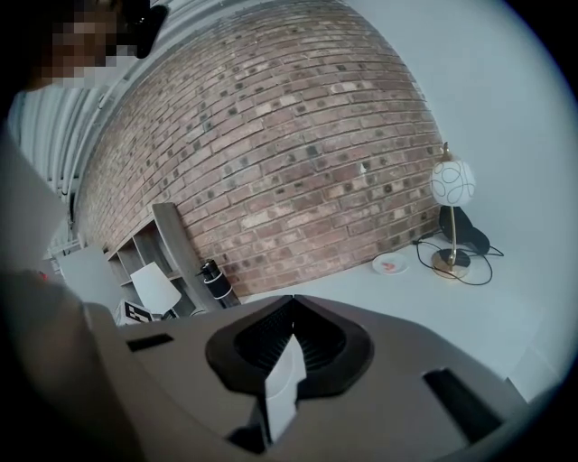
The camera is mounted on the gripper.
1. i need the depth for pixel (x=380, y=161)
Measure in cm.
approx. 47.2 cm
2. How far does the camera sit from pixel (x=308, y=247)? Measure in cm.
approx. 57.2 cm
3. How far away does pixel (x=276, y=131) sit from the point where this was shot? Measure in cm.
approx. 46.2 cm
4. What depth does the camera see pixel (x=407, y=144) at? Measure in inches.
approx. 17.4 in
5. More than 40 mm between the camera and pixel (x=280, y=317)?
yes
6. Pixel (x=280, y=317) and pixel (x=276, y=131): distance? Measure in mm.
approx. 582 mm
